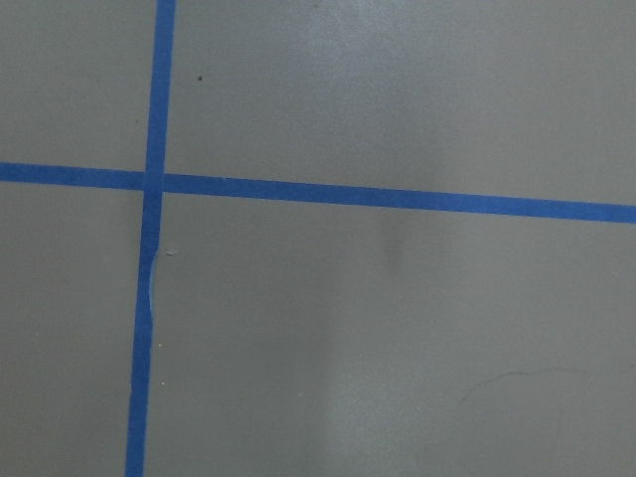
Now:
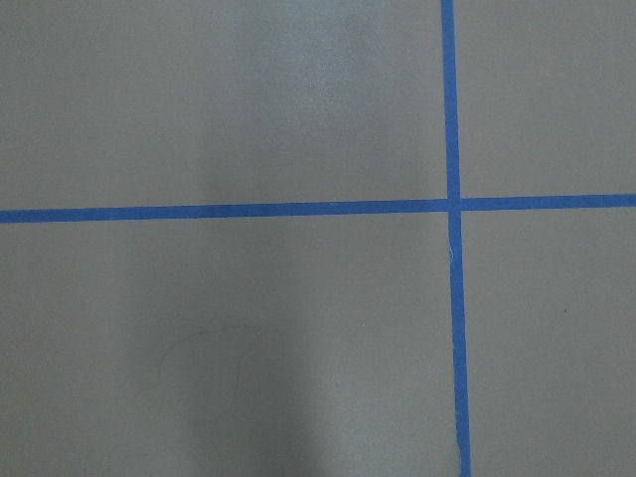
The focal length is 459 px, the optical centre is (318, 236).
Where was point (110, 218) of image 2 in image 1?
[397, 204]
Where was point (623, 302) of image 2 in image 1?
out of view
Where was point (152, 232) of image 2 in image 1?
[453, 228]
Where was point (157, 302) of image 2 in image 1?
[453, 326]
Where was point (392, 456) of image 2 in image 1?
out of view
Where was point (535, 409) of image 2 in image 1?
out of view
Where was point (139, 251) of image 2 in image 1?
[433, 254]
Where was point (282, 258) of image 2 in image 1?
[623, 280]
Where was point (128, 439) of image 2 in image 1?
out of view
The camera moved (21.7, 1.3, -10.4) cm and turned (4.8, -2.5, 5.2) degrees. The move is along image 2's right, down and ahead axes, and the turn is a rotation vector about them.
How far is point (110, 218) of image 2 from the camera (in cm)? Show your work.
In image 1: (397, 204)
Lens distortion: small
With the camera's turn undone = (397, 204) rotated by (-4.8, 2.5, -5.2) degrees = (416, 234)
Shift in x = 416 - 110 = 306 px
Pixels from centre = 416 - 318 = 98 px
Depth = (focal length * move right - pixels from centre * move ahead) / shift = (459 * 21.7 - 98 * (-10.4)) / 306 = (9960.3 - (-1019.2)) / 306 = 10979.5 / 306 = 35.9 cm
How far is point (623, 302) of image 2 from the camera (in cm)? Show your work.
In image 1: out of view, so can't triangulate
Depth: about 35.2 cm
